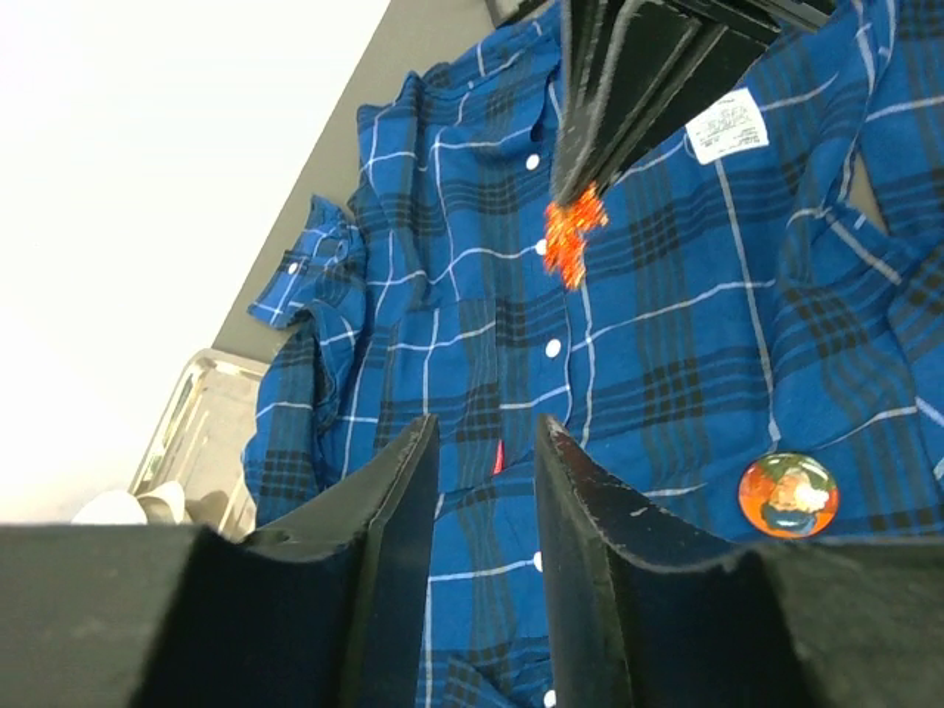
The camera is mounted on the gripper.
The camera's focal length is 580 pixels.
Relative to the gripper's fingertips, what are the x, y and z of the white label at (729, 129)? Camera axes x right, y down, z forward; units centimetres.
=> (16.2, -16.7, 22.4)
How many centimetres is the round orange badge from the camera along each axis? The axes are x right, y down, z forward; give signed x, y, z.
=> (15.1, 6.9, 28.0)
